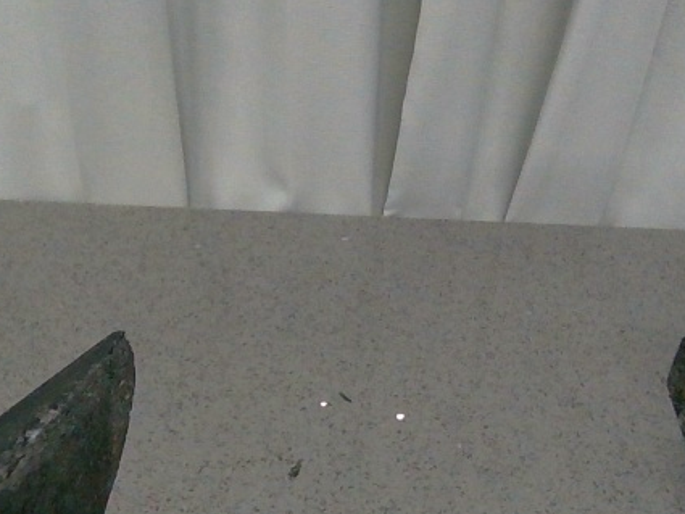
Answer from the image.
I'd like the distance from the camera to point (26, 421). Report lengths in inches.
3.0 inches

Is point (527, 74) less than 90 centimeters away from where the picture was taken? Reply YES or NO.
YES

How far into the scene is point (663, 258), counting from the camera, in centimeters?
64.1 centimeters

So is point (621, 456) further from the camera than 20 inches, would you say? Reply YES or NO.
NO

